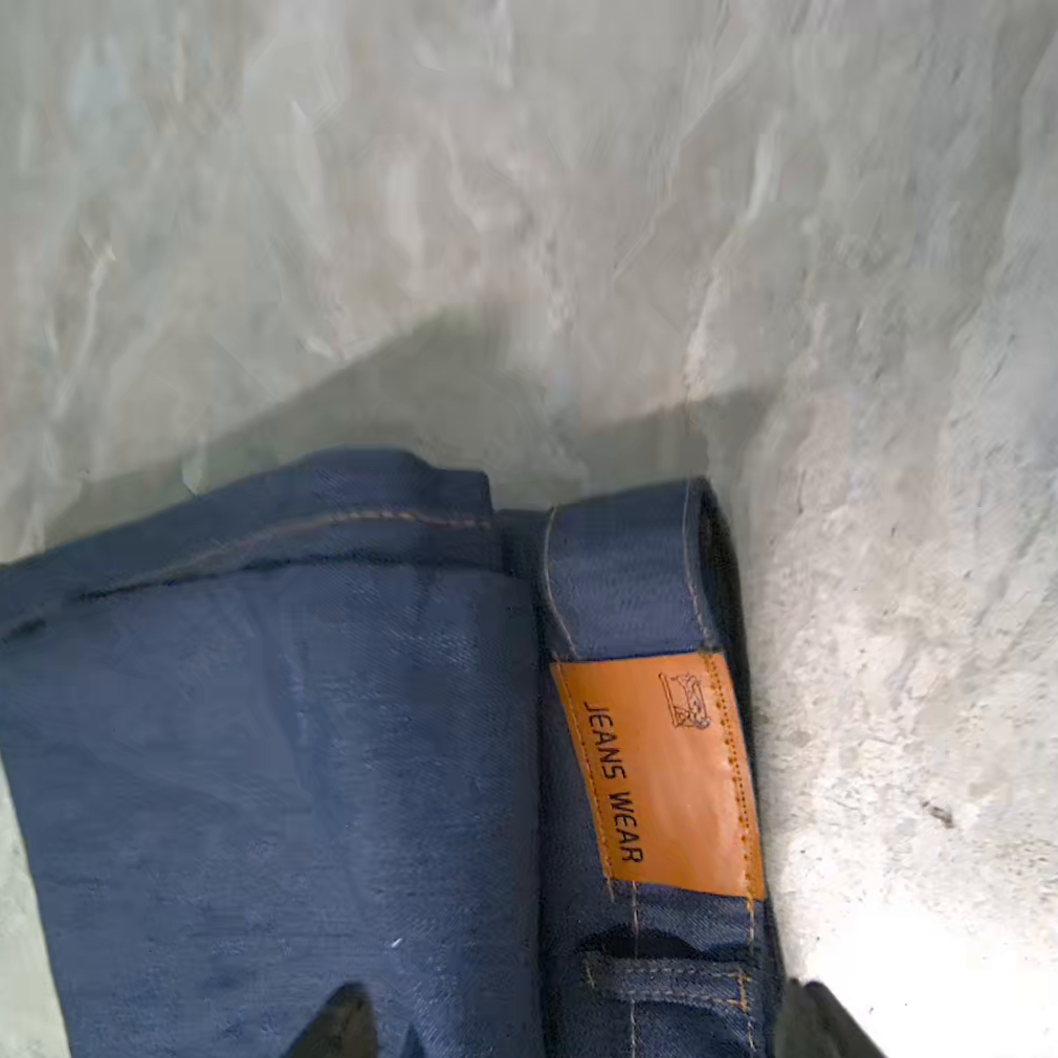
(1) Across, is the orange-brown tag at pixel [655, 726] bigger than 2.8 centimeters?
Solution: Yes
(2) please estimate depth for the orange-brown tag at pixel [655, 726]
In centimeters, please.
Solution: 19.7
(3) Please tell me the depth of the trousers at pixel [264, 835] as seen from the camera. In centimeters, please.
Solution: 24.6
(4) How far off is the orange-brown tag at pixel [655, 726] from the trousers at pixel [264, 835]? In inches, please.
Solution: 5.7
